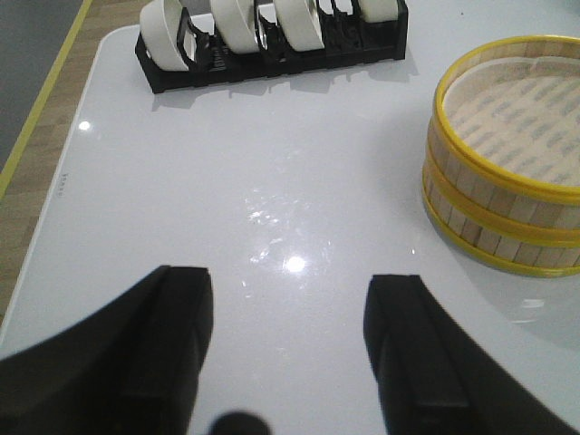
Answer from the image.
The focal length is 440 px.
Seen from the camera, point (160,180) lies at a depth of 59 centimeters.
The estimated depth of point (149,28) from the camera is 65 centimeters.
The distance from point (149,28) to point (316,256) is 42 centimeters.
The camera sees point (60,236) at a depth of 56 centimeters.
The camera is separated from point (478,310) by 43 centimeters.
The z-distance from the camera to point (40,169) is 179 centimeters.
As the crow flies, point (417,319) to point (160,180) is 54 centimeters.
